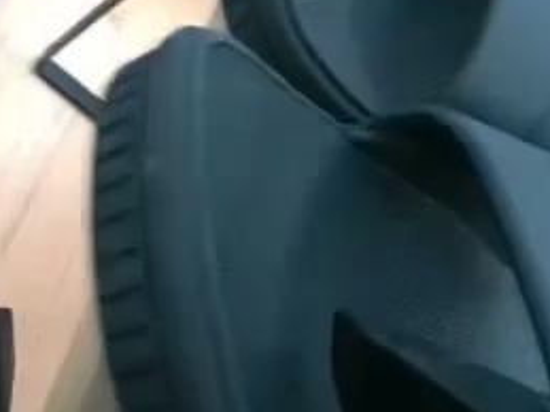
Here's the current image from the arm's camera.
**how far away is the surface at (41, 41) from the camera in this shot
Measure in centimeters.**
30.4

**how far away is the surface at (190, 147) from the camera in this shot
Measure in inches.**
4.1

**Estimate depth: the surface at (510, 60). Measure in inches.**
6.6

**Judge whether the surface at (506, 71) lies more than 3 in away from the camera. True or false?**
true

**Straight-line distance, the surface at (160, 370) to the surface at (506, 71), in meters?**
0.111

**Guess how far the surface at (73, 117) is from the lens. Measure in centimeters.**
30.9

